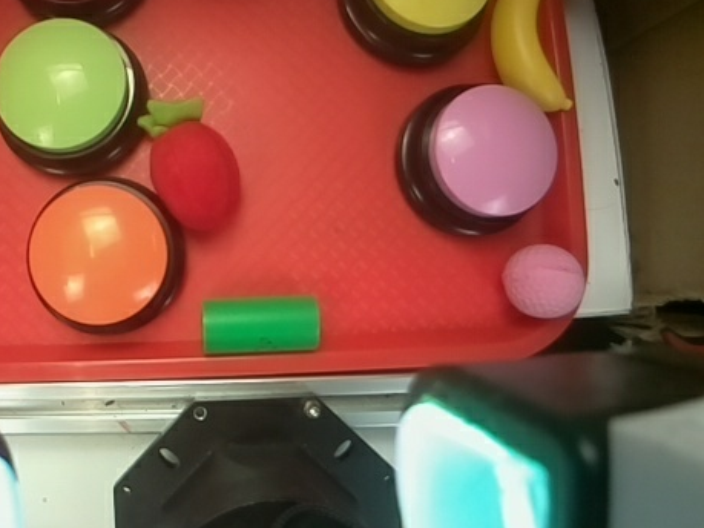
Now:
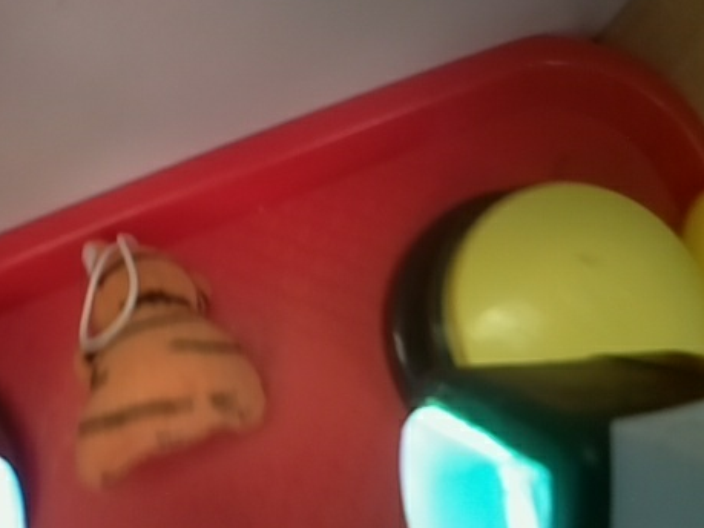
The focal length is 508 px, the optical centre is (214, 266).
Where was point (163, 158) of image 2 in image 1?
out of view
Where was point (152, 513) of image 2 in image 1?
[205, 7]
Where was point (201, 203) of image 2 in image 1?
out of view
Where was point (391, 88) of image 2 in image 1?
out of view
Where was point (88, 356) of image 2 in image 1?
out of view
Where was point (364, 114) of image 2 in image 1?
out of view
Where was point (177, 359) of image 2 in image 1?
out of view
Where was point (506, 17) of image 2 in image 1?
out of view
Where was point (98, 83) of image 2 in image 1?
out of view
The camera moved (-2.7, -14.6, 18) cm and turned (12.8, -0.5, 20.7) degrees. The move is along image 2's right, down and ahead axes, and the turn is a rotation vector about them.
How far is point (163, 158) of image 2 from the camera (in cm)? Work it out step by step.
Match in image 1: out of view, so can't triangulate
Depth by eye ~ 15.1 cm
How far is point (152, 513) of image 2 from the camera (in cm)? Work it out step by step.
Match in image 1: (205, 7)
Lens distortion: small
Without the rotation = (205, 7) rotated by (-12.8, 0.5, -20.7) degrees = (145, 152)
Disparity in y = 152 - 513 = -361 px
Pixels from centre = 152 - 266 = -114 px
Depth = (focal length * move down - pixels from centre * move ahead) / disparity = (508 * (-14.6) - (-114) * 18) / (-361) = (-7416.8 - (-2052)) / (-361) = -5364.8 / (-361) = 14.9 cm
